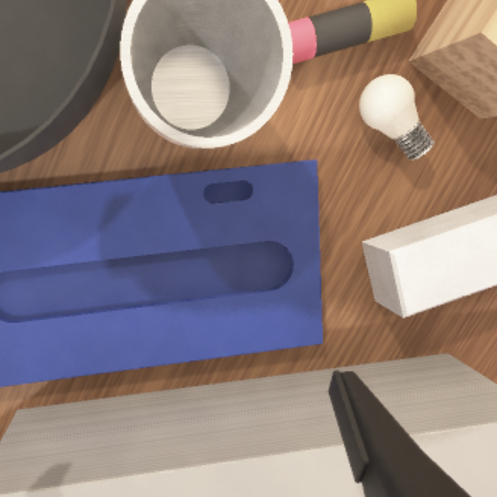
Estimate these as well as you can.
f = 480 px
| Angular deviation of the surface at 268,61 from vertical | 2 degrees |
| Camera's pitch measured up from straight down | 15 degrees |
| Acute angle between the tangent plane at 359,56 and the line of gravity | 90 degrees |
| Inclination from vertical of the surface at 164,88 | 90 degrees |
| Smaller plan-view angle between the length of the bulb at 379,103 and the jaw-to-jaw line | 48 degrees |
